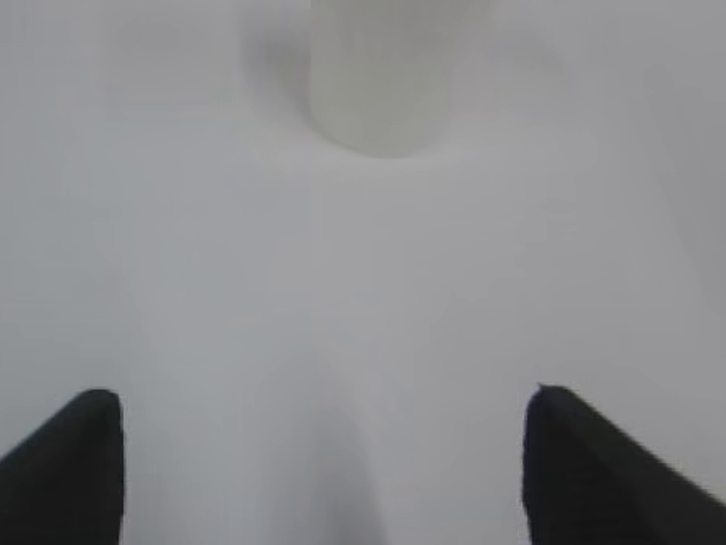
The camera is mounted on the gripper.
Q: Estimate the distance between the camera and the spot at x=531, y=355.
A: About 23.3 centimeters from the camera.
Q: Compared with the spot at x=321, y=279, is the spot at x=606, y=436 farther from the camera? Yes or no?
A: No
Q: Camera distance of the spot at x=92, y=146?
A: 26.4 centimeters.
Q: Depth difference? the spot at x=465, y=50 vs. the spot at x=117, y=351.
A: Looks like 4.0 centimeters.
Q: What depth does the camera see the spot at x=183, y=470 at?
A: 19.2 centimeters.
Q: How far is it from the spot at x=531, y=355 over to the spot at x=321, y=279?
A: ~6.5 centimeters
